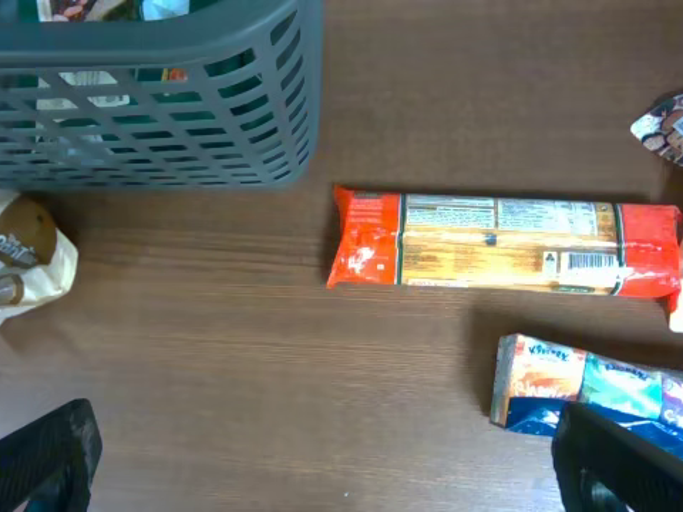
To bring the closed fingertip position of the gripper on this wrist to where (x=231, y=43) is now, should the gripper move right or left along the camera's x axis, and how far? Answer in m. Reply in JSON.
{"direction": "left", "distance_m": 0.042}

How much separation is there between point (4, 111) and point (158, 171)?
0.394 feet

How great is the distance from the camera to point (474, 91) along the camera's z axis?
46.5 cm

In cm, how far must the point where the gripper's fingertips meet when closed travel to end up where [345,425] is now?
33.0

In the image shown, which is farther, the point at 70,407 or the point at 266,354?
the point at 266,354

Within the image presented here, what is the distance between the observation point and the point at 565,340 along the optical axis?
408mm

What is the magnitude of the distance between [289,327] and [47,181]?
25.3 centimetres

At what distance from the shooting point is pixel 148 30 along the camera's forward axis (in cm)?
18.3

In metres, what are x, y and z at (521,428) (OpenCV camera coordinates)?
(0.133, 0.128, 0.344)

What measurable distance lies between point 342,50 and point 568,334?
356mm

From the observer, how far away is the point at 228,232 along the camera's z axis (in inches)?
17.69

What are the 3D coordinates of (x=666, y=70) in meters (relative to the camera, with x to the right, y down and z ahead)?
(0.317, -0.181, 0.457)

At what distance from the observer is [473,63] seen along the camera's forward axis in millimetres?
472

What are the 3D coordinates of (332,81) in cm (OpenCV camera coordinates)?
(-1.0, -18.1, 47.8)

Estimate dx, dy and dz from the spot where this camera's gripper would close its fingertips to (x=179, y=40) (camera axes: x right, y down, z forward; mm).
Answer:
(-61, -121, 86)

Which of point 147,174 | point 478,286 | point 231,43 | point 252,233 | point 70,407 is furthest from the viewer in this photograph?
point 252,233

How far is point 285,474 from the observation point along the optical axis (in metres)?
0.399

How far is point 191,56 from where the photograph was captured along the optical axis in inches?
7.19

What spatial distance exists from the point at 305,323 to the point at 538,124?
29.6 cm

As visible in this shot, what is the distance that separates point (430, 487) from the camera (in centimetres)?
39.0

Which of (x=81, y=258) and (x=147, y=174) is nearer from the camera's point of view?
(x=147, y=174)

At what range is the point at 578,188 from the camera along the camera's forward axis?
437 millimetres

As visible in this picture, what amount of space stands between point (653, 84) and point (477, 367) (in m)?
0.326

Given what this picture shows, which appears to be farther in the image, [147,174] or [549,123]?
[549,123]

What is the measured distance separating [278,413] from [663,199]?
0.401 m

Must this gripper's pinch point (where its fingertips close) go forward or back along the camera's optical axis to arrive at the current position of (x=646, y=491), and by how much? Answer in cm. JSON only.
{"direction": "back", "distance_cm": 2.5}

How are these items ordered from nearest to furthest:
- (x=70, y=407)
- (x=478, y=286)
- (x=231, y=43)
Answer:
1. (x=70, y=407)
2. (x=231, y=43)
3. (x=478, y=286)
